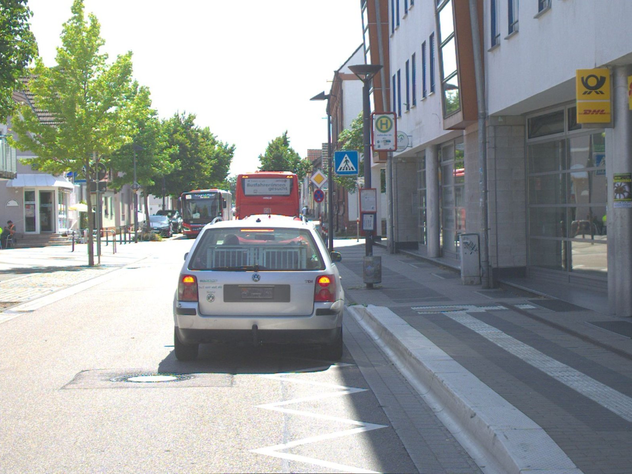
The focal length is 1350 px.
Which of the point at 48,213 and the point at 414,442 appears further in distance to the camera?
the point at 48,213

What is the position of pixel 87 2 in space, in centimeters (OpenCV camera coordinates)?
(-697, -710, 4127)

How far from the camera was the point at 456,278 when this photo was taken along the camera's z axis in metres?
28.7

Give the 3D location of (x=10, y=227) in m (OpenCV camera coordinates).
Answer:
(-14.27, -0.45, 63.09)

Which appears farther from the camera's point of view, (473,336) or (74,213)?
(74,213)

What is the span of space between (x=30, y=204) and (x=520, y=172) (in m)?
44.2

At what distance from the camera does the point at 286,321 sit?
41.9ft

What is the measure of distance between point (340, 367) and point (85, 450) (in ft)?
16.3

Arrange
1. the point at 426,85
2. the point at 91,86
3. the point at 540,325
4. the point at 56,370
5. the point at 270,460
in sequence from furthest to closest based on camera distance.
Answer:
the point at 91,86, the point at 426,85, the point at 540,325, the point at 56,370, the point at 270,460

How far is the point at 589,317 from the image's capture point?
16.9 meters

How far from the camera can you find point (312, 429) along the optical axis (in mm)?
9569

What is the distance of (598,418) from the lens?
29.3 ft

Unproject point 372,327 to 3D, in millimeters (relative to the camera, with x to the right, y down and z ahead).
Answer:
(765, 1222, 18404)

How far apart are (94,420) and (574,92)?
11765 millimetres

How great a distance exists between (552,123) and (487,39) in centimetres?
193

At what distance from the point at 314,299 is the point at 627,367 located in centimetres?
298

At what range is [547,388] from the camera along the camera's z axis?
34.5 ft

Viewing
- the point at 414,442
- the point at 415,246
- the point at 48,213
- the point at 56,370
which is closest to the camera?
the point at 414,442

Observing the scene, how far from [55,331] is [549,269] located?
33.3 feet

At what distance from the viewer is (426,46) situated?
1485 inches

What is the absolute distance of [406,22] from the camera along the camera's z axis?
4438cm

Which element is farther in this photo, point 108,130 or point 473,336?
point 108,130

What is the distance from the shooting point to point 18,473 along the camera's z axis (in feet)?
26.0
